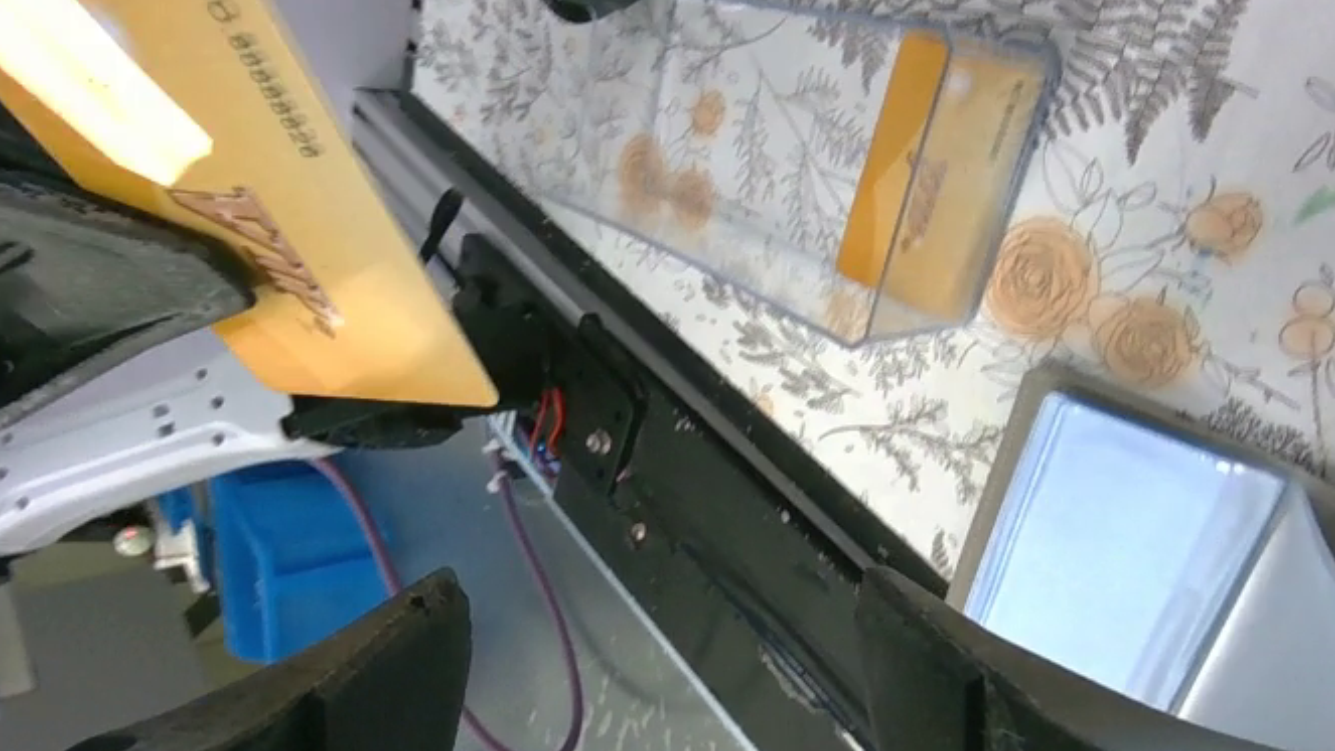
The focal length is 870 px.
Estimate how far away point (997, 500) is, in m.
0.310
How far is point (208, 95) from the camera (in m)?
0.112
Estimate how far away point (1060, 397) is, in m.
0.276
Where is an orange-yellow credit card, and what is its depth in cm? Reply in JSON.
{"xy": [923, 236], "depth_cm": 31.1}
